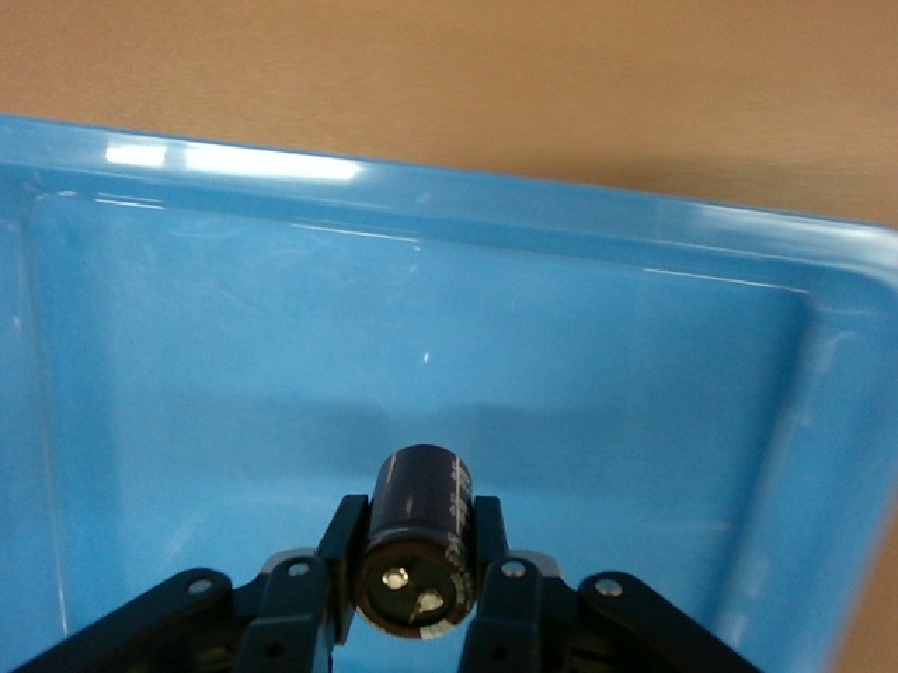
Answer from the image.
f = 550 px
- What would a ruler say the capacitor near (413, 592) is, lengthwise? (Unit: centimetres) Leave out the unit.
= 4.9
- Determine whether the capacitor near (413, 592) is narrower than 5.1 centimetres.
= Yep
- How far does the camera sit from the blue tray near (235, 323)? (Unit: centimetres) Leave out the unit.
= 19.8
